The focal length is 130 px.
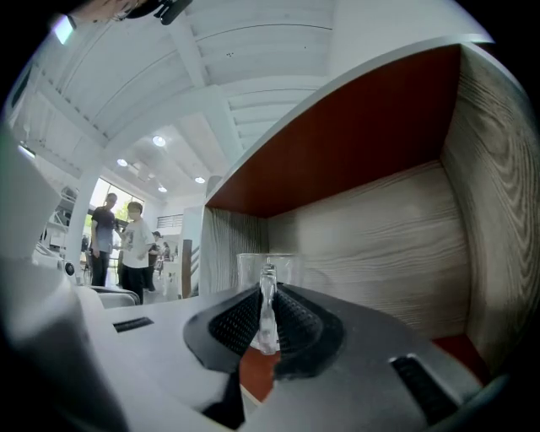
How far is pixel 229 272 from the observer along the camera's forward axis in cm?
17.6

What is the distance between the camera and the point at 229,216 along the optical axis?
0.201m

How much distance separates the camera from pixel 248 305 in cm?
8.2

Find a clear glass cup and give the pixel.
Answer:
(268,269)

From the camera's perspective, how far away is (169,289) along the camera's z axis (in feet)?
7.343

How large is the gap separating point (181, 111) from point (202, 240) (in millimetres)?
1715

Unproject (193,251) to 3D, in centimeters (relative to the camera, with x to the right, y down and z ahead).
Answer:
(-184.5, 81.2, 271.9)

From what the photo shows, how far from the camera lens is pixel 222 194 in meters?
0.155

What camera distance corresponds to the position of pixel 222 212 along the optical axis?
0.636 feet

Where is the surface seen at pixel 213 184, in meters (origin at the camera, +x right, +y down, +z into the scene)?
(-0.094, -0.054, 0.194)

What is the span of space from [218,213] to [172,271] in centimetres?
338.1

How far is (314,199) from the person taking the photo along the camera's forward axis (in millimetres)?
179

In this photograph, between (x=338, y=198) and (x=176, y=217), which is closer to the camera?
(x=338, y=198)

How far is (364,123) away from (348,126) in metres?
0.012

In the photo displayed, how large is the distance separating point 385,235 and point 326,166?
10.2 cm

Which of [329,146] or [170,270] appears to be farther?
[170,270]

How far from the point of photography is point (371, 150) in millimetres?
87

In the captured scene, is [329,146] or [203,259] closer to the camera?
[329,146]
